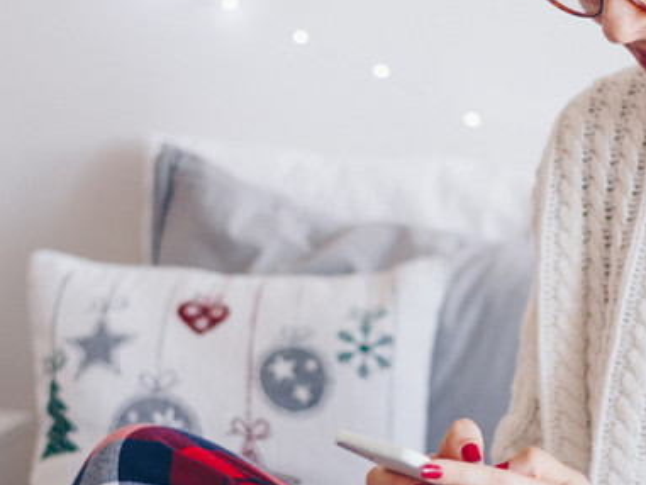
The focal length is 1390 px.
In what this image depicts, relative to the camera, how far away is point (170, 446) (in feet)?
3.57

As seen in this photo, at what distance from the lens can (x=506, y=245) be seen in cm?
162

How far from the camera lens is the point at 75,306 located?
1.58m

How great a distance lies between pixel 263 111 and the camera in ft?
6.26

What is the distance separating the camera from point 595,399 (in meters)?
1.15

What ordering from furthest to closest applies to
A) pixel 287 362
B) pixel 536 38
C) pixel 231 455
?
pixel 536 38, pixel 287 362, pixel 231 455

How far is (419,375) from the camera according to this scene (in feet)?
4.95

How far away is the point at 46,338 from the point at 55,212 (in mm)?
439

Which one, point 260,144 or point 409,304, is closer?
point 409,304

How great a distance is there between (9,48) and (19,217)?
0.24 meters

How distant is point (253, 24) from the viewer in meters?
1.90

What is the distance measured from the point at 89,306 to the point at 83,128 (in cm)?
46

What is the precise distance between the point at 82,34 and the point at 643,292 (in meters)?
1.06

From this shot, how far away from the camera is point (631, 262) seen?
1152 millimetres

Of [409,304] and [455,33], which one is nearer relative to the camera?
[409,304]

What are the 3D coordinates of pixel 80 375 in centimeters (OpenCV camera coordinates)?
(-27, 15, 155)

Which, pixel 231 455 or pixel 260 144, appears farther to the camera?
pixel 260 144

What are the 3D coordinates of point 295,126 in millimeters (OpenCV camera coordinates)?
(-36, -158, 1901)

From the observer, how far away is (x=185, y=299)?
157cm

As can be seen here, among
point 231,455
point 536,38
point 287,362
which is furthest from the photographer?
point 536,38

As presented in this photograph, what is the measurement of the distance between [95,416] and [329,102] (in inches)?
22.8

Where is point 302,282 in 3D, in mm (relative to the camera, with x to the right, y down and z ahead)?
(-22, 45, 1563)

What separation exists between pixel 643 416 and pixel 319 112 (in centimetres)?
89
